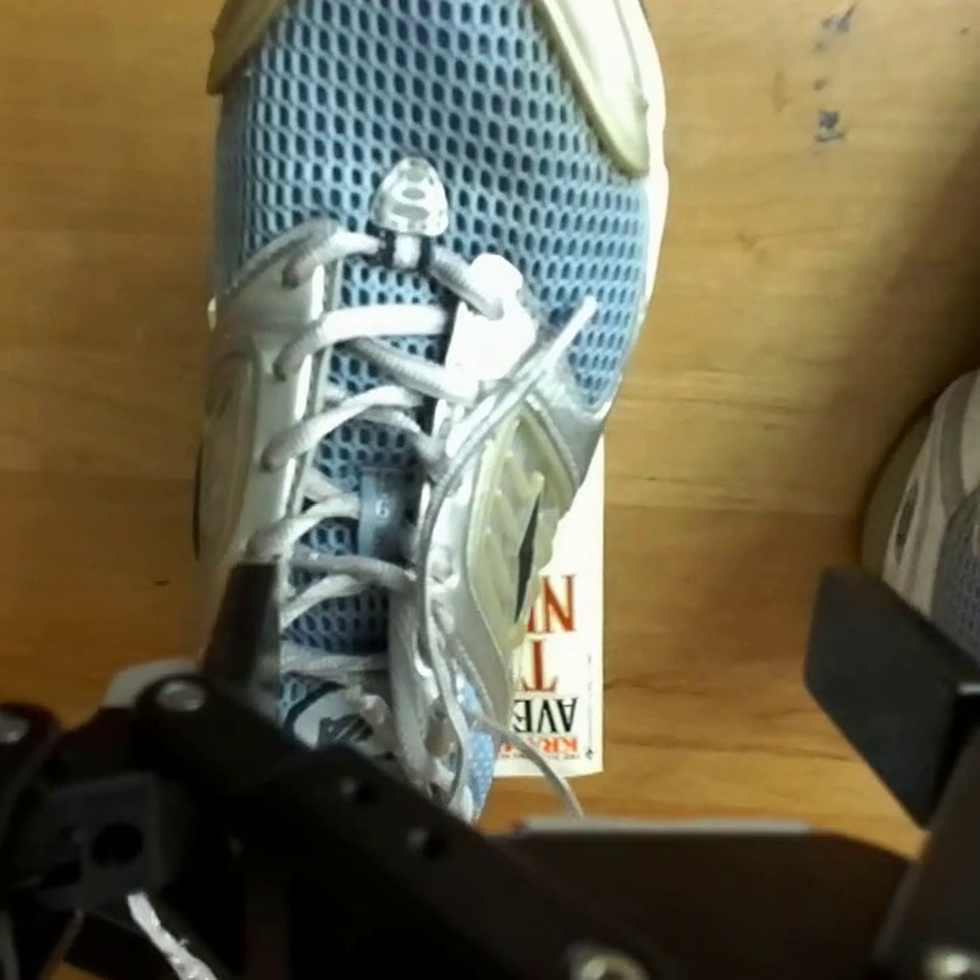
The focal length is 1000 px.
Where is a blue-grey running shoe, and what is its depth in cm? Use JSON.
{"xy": [445, 172], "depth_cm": 19.0}
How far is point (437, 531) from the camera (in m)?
0.20
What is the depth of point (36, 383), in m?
0.34
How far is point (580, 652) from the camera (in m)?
0.32
